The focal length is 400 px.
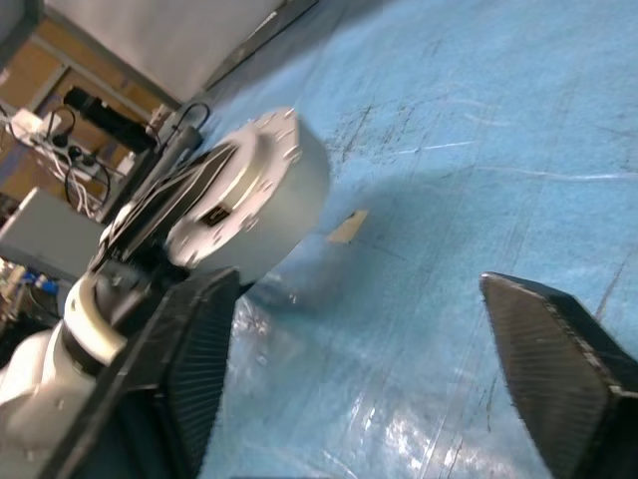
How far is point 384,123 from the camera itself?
28.2cm

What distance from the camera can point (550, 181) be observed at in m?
0.161

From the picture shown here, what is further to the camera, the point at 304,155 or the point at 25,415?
the point at 25,415

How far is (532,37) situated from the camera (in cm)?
21.3

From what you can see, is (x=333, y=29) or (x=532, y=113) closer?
(x=532, y=113)

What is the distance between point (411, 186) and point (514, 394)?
5.96 inches

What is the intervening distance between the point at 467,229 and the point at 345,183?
11.4 cm

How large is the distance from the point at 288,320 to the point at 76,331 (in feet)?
0.371

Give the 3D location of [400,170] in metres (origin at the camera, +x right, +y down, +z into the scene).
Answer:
(0.052, -0.045, 0.239)

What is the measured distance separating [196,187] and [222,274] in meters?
0.082

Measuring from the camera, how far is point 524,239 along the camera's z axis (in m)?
0.156

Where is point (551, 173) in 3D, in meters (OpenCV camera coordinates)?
(0.098, -0.030, 0.163)

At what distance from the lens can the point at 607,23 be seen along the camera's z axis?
181 millimetres

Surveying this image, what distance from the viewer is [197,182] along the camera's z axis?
165 mm

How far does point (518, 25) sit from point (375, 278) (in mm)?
171

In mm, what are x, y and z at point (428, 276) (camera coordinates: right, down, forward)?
(52, 15, 182)

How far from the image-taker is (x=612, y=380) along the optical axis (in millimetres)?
60

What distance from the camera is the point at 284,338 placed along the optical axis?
9.33 inches

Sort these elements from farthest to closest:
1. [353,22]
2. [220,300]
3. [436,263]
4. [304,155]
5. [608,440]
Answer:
[353,22]
[436,263]
[304,155]
[220,300]
[608,440]

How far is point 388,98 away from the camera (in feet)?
0.978

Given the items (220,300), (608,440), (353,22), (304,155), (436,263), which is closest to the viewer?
(608,440)

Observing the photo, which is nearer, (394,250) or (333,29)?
(394,250)

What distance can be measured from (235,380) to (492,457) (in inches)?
6.63
